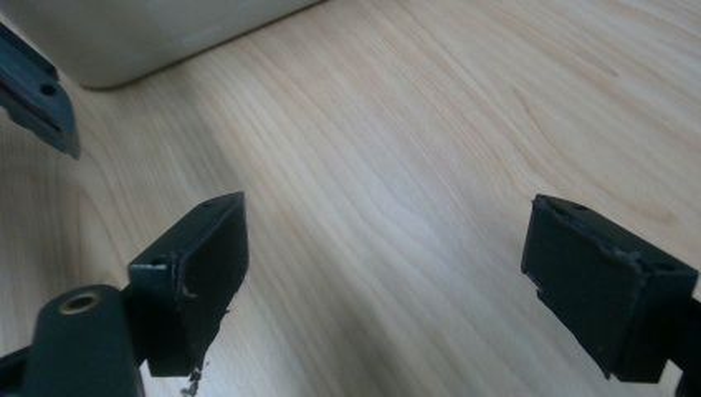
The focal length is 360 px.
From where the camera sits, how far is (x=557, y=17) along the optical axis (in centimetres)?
23.4

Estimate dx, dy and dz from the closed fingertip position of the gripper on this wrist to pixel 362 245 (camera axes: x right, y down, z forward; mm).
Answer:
(-3, 12, 45)

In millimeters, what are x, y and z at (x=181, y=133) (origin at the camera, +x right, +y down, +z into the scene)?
(-90, -35, 191)

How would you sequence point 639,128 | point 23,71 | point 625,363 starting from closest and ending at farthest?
1. point 625,363
2. point 23,71
3. point 639,128

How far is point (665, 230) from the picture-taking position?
0.16 metres

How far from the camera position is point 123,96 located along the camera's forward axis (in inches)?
8.09

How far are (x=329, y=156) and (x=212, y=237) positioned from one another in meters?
0.12

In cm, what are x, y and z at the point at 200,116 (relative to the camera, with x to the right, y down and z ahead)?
(-8.1, -4.6, 19.7)

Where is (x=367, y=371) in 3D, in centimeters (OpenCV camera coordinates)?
(0.7, 6.4, 13.3)

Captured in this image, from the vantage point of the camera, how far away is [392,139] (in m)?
0.19

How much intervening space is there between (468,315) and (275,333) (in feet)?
0.25

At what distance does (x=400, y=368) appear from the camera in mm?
133

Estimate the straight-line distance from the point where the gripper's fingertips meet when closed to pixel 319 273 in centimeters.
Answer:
5.1

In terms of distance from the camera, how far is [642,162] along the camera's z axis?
176mm

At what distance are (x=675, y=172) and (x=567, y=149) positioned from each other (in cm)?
5.0

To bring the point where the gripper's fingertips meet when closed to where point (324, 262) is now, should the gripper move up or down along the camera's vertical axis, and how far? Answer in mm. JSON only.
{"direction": "down", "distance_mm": 19}

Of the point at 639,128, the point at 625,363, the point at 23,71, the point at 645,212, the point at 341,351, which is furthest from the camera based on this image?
the point at 639,128

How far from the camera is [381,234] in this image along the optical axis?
160 mm

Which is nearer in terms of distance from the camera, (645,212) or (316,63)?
(645,212)

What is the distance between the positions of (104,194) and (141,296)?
0.14 meters

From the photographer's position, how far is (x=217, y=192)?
0.17m

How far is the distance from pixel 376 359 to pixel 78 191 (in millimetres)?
161

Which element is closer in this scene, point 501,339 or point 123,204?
point 501,339

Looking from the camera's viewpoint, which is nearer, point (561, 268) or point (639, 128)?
point (561, 268)

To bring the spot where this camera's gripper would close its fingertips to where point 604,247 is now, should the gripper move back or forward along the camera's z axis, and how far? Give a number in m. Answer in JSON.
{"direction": "back", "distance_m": 0.044}

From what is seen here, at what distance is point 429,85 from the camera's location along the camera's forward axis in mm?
205

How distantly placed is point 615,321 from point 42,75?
14.2 centimetres
